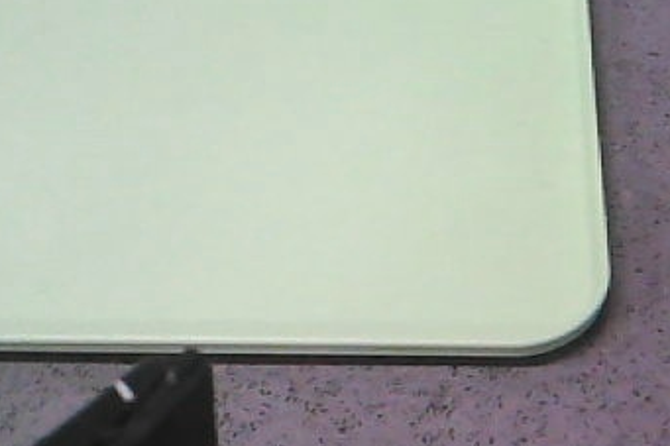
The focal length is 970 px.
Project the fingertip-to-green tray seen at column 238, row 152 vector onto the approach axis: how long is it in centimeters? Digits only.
28.1
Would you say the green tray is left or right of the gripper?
left
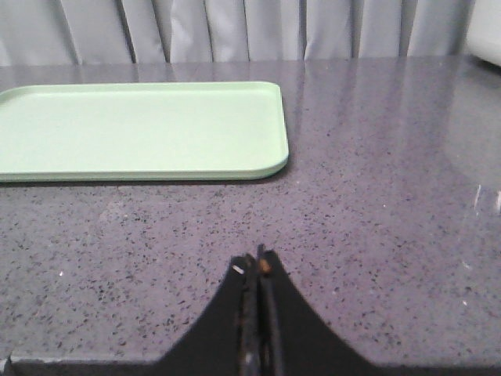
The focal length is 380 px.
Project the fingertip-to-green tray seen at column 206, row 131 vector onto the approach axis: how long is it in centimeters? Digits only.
30.5
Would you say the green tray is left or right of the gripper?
left
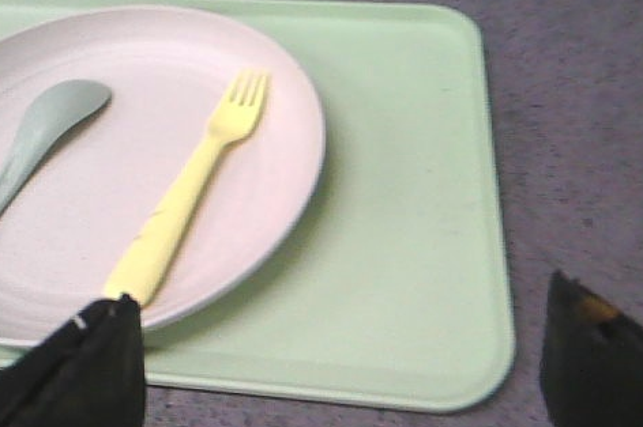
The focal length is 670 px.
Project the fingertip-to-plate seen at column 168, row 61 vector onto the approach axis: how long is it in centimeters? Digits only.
31.1
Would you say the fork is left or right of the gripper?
left
